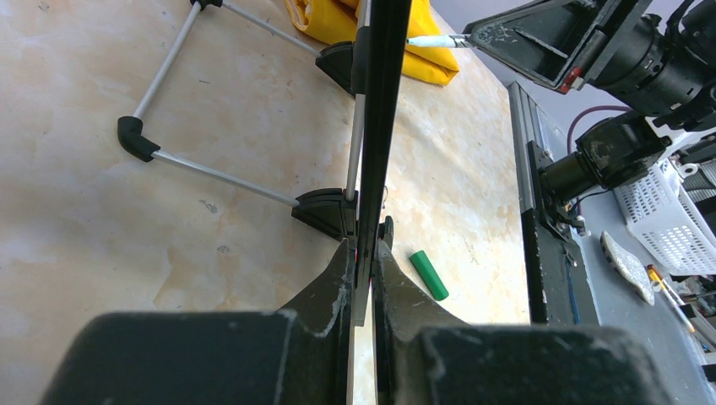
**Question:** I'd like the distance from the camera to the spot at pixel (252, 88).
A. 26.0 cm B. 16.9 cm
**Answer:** A.

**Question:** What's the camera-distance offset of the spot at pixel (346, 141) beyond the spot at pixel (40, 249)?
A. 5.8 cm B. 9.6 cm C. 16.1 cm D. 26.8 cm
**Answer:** C.

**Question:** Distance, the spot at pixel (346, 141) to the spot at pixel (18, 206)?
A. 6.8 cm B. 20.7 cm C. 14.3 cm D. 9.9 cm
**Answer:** B.

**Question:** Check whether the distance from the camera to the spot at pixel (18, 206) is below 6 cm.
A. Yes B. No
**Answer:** B.

